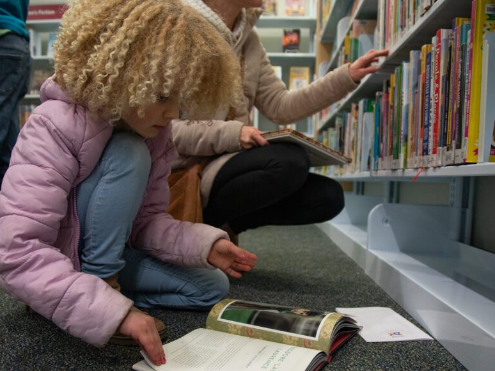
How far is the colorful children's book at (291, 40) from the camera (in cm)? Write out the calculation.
Edges: (291, 29), (291, 52)
Actual size ≈ 18.2 cm
Size in pixels = 52 − 29 = 23 px
Focal length ≈ 420 px
Distance from the camera = focal length × actual size ÷ size in pixels = 420 × 18.2 ÷ 23 = 332.3 cm
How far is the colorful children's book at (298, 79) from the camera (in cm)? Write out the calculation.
Edges: (299, 66), (299, 88)
Actual size ≈ 17.2 cm
Size in pixels = 88 − 66 = 22 px
Distance from the camera = focal length × actual size ÷ size in pixels = 420 × 17.2 ÷ 22 = 328.4 cm
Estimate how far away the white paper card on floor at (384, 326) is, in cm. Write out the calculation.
Edges: (335, 309), (433, 339)
Actual size ≈ 20.3 cm
Size in pixels = √((433 − 335)² + (339 − 309)²) = 102 px
Distance from the camera = focal length × actual size ÷ size in pixels = 420 × 20.3 ÷ 102 = 83.6 cm
